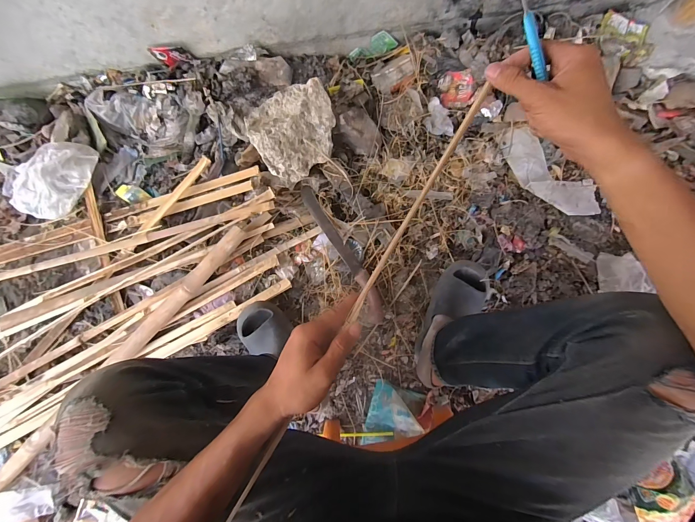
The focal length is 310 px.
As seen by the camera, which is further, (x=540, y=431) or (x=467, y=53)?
(x=467, y=53)

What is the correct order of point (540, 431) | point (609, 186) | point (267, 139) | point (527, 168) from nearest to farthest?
point (609, 186), point (540, 431), point (267, 139), point (527, 168)

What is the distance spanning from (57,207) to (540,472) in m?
1.170

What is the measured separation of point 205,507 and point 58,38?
39.48 inches

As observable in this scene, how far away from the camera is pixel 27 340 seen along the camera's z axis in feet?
2.592

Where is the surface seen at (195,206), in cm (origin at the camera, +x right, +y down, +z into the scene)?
(-41.1, -14.8, 82.4)

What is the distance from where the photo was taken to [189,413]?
0.371 meters

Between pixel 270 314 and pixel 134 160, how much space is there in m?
0.613

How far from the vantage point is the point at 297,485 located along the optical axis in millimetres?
417

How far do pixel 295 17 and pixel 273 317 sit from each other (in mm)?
723

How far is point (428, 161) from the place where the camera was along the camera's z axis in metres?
0.834

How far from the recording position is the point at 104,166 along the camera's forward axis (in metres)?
0.849

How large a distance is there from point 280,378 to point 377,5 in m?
0.851

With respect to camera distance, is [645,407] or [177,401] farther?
[177,401]

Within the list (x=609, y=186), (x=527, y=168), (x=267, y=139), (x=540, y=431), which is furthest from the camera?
(x=527, y=168)

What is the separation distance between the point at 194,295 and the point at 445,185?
72.2 cm

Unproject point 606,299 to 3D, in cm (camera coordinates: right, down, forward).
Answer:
(32.8, 4.8, 38.6)

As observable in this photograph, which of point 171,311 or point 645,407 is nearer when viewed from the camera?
point 645,407

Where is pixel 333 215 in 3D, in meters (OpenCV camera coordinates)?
(-0.038, -0.123, 0.819)

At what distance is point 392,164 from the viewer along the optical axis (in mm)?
845

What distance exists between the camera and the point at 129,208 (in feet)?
2.753

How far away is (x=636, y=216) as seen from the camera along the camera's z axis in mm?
285

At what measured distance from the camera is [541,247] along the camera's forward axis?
784 millimetres
